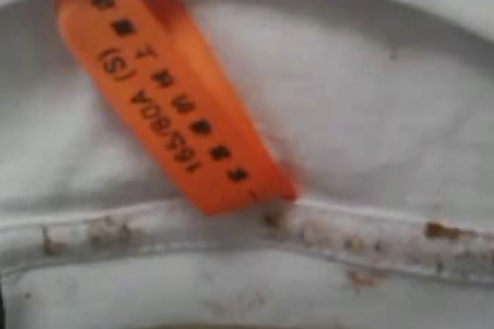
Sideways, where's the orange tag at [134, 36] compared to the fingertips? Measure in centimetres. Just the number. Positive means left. 2.3
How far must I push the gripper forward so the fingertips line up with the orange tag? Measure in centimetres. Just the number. 0.6
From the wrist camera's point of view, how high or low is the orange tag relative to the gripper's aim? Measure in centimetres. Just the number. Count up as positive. 4.0
